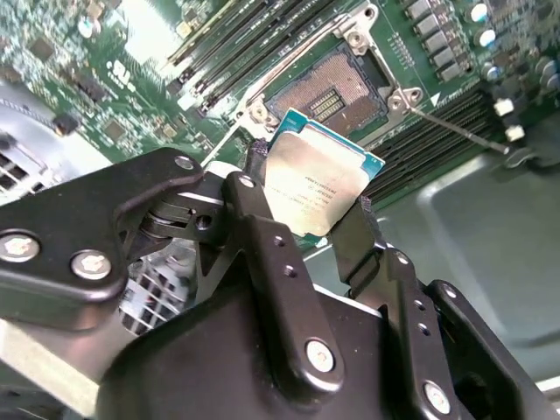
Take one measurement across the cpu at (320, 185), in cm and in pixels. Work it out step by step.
Physical span ≈ 4.3 cm
Endpoints: (268, 155), (352, 204)
Span in the image = √((352 − 268)² + (204 − 155)²) = 97 px
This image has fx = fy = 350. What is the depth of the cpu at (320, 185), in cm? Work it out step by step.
Distance = focal length × physical span ÷ span in the image = 350 × 4.3 ÷ 97 = 15.5 cm
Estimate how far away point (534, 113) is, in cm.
21.7
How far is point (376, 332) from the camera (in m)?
0.09
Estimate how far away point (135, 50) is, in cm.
20.1
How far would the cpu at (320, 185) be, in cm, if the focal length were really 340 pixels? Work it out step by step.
Distance = focal length × physical span ÷ span in the image = 340 × 4.3 ÷ 97 = 15.1 cm
